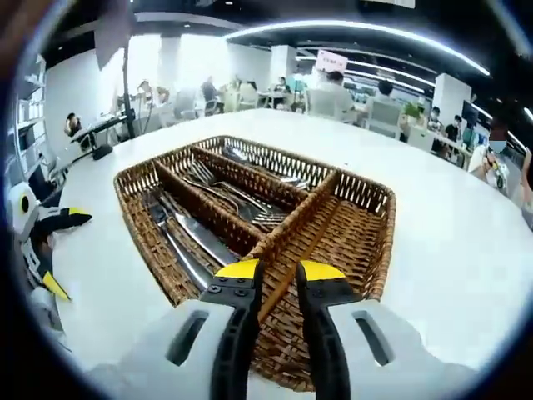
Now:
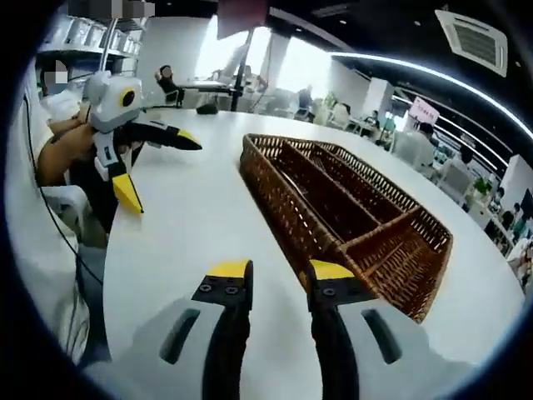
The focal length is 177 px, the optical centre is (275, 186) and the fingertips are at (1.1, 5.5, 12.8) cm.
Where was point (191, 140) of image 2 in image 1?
[80, 213]
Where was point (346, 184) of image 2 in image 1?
[234, 180]
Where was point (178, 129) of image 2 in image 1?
[68, 208]
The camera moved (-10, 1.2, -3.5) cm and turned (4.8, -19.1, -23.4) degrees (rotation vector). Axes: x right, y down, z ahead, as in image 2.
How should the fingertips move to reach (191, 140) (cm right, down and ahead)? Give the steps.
In image 1: (80, 213)
Lens distortion: too large to triangulate
Depth ≈ 24.9 cm
Right of the camera ≈ -13.3 cm
Down from the camera ≈ -7.2 cm
Offset = (right, down, depth) − fingertips = (-13.3, -7.2, 24.9) − (1.1, 5.5, 12.8) = (-14.4, -12.7, 12.1) cm
Between the fingers? no
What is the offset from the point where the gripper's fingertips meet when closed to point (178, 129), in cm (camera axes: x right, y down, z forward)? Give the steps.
In image 1: (68, 208)
Lens distortion: too large to triangulate
Depth ≈ 24.1 cm
Right of the camera ≈ -15.4 cm
Down from the camera ≈ -9.1 cm
Offset = (right, down, depth) − fingertips = (-15.4, -9.1, 24.1) − (1.1, 5.5, 12.8) = (-16.5, -14.6, 11.3) cm
Between the fingers? no
